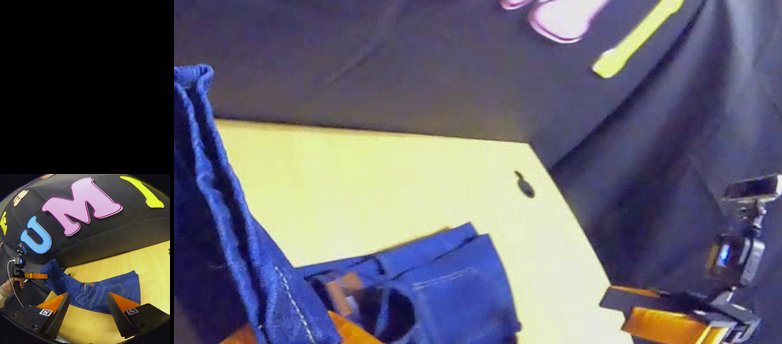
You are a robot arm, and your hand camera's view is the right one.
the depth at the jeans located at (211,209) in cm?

9.1 cm.

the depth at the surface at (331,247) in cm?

40.9 cm.

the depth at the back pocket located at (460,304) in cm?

44.4 cm.

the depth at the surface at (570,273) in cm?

72.1 cm.

